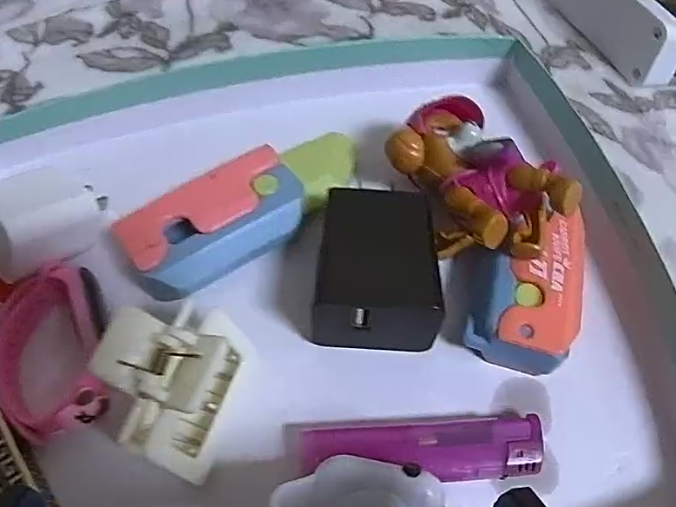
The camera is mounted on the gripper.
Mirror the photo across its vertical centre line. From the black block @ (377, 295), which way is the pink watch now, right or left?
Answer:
right
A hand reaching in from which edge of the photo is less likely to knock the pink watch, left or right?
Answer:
right
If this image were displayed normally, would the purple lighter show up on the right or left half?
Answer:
right
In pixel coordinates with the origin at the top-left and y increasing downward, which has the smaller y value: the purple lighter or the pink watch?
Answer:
the pink watch
